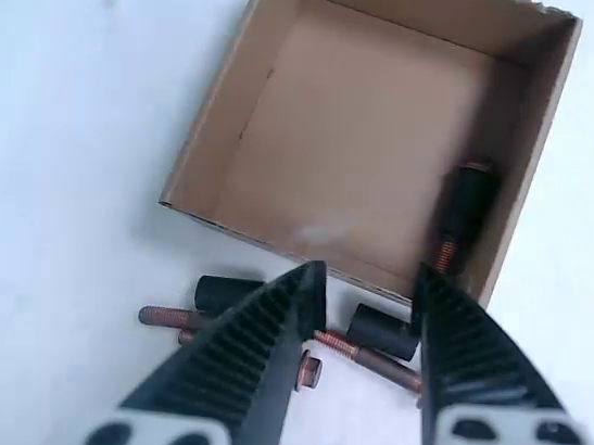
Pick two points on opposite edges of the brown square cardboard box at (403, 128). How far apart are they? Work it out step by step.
Physical size ≈ 15.2 cm
Edge pixels: (223, 63), (532, 174)
Apparent size = √((532 - 223)² + (174 - 63)²) = 328 px
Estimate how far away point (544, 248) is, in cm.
25.7
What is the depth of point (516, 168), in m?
0.228
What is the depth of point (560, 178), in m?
0.263
